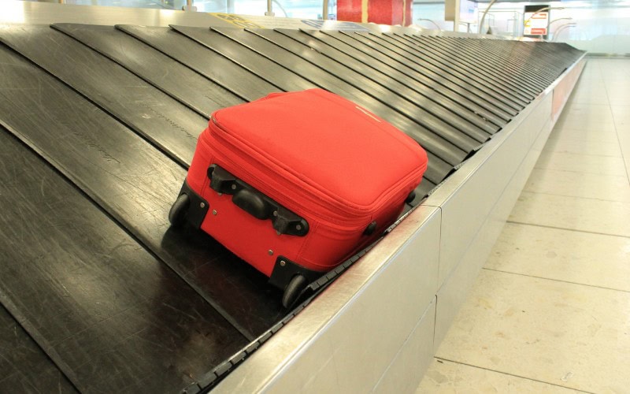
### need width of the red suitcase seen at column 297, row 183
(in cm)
35 cm.

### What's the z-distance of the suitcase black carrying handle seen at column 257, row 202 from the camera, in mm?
1372 mm.

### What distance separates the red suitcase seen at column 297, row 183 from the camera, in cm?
135 cm.

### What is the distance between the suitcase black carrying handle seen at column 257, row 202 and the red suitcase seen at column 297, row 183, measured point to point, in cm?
8 cm.

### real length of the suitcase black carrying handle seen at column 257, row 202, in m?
0.21 m.

